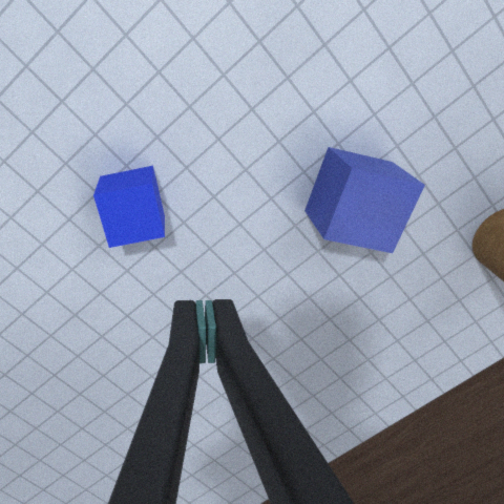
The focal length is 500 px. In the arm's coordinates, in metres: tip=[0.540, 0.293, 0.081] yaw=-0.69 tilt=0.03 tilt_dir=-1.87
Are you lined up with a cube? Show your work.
Cube: at (130, 207)
Where the gripper would land: (186, 183)
Offset right in the image ≈ -0.031 m
Offset up in the image ≈ -0.001 m
Image right, in the arm's axes = (cos(yaw), sin(yaw)) = (cos(-0.69), sin(-0.69)) = (0.771, -0.637)
Image up, in the arm's axes = (-sin(yaw), cos(yaw)) = (0.637, 0.771)
Move = offset right × image right + offset up × image up = -0.031 × (0.771, -0.637) + (-0.001) × (0.637, 0.771) = (-0.025, 0.019) m
Target = tip + move = (0.540, 0.293) + (-0.025, 0.019) = (0.515, 0.312) m
Distance to move = √((-0.025)² + 0.019²) = 0.031 m
Lined up (within 0.02 m)? 0.031 ≥ 0.02, so no
